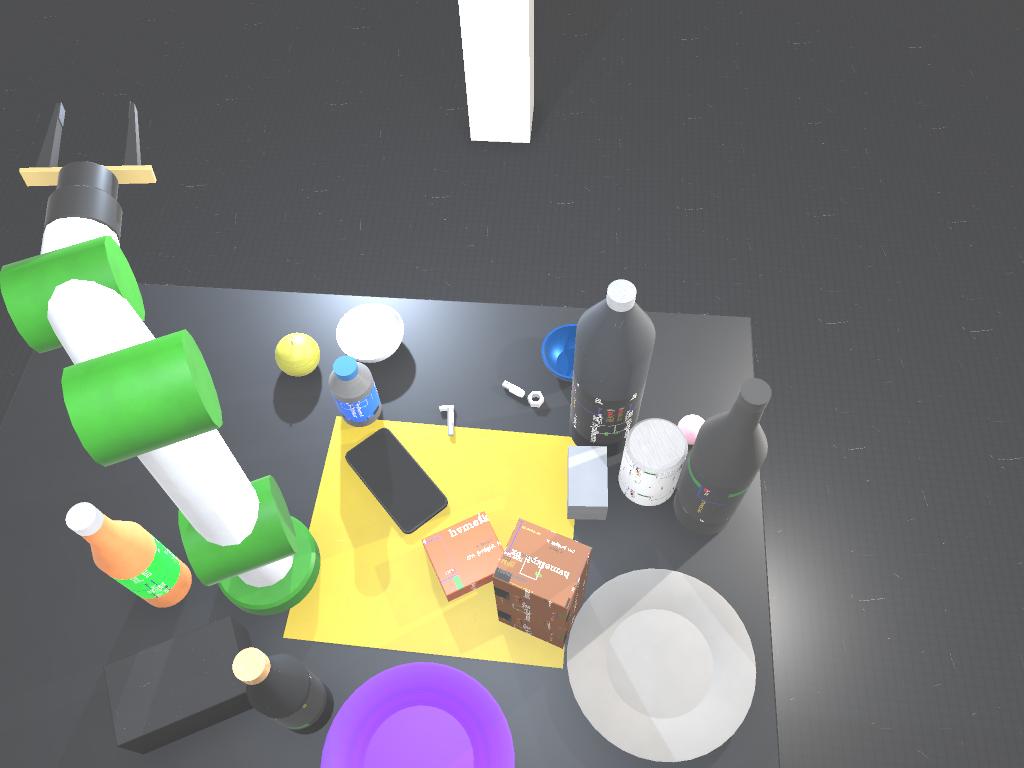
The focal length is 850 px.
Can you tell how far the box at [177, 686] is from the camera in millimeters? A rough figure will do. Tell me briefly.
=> Around 923 millimetres.
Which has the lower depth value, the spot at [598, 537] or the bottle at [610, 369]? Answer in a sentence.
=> The bottle at [610, 369] is closer.
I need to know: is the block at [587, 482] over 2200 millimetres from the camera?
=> no
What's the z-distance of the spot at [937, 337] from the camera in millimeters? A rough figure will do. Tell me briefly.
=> Close to 1914 millimetres.
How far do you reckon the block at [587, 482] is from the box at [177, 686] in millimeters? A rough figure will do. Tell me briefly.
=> Somewhere around 520 millimetres.
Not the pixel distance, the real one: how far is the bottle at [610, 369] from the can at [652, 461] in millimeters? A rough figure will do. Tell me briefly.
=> roughly 141 millimetres
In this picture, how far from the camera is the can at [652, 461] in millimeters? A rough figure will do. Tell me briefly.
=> Close to 1000 millimetres.
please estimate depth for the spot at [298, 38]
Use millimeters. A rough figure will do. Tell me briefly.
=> Estimated at 2479 millimetres.
